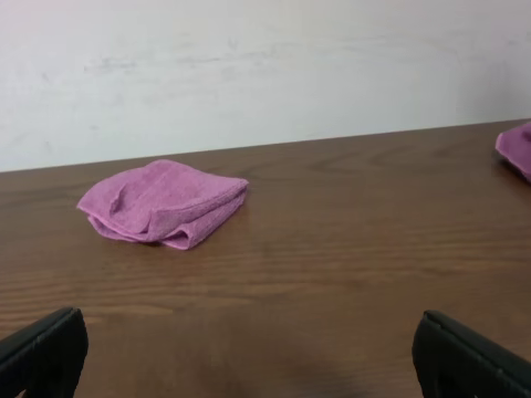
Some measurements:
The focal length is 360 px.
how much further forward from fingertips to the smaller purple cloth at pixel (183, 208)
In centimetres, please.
28 centimetres

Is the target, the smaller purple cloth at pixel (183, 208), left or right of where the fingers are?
left

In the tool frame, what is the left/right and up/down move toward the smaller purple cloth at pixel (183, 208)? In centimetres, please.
left 7 centimetres / down 11 centimetres

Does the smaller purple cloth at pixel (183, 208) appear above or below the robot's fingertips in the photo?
above

